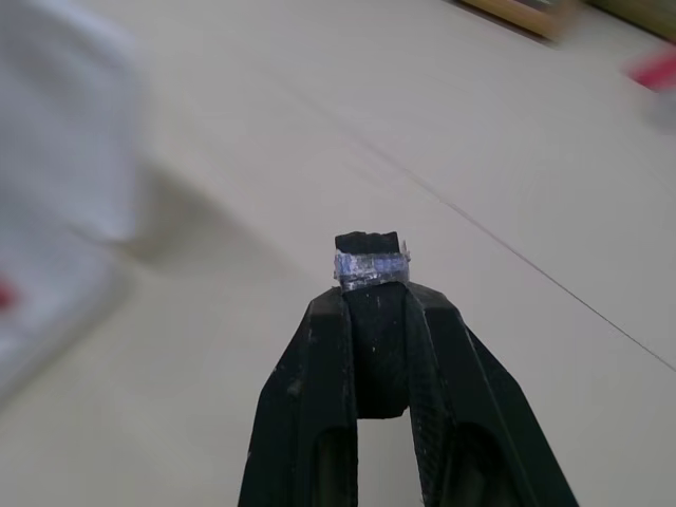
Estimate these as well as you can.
Input: Work out how far the spot at column 388, row 334 is from the camera's viewpoint. Answer in cm.
Output: 8.4 cm.
Input: Please give distance of the spot at column 261, row 440 from the spot at column 438, row 327. Answer in cm.
Output: 3.4 cm.
Input: How much distance separates the camera from the spot at column 261, row 440 in cm?
Output: 6.0 cm.
Input: Depth estimate for the spot at column 358, row 333, please. Answer in cm.
Output: 8.4 cm.
Input: What's farther from the viewpoint: the spot at column 91, row 306 or the spot at column 438, row 327?
Output: The spot at column 91, row 306.
Input: Of the spot at column 563, row 278 and the spot at column 530, row 425, which has the smaller depth?
Output: The spot at column 530, row 425.
